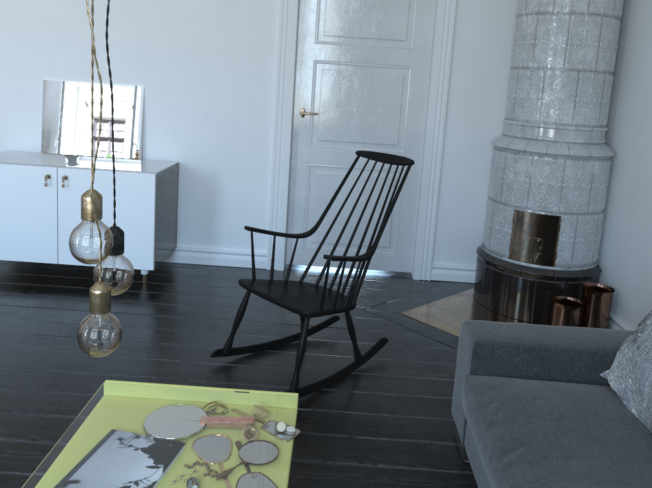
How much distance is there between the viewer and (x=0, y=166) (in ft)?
12.1

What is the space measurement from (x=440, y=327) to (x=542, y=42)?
1.75 metres

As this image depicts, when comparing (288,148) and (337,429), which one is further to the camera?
(288,148)

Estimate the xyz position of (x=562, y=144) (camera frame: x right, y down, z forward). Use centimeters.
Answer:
(137, -58, 347)

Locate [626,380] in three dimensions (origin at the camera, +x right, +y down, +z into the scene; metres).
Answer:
(0.94, 0.43, 1.97)

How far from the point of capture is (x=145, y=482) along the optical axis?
30.7 ft

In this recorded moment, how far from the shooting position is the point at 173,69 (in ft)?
13.3

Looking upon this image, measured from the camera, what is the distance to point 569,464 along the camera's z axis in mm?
1719

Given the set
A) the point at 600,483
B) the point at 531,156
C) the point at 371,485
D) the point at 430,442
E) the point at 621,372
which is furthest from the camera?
the point at 531,156

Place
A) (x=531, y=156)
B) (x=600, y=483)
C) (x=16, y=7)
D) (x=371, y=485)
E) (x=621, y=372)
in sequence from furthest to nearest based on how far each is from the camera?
(x=16, y=7)
(x=531, y=156)
(x=371, y=485)
(x=621, y=372)
(x=600, y=483)

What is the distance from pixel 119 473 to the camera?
908 cm

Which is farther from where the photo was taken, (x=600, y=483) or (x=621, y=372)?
(x=621, y=372)

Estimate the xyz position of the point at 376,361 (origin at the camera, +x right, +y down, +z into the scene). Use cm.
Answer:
(25, 58, 309)

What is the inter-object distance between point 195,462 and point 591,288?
778cm

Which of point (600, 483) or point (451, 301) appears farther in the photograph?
point (451, 301)

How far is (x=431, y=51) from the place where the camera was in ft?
13.2

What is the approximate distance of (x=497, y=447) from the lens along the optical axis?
184cm

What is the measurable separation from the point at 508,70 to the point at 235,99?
1865 mm

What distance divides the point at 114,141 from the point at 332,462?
2797 millimetres

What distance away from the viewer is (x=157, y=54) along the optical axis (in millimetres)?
4017

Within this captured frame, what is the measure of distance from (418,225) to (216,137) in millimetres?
1536

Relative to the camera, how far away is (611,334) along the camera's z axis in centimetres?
232

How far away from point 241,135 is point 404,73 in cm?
121
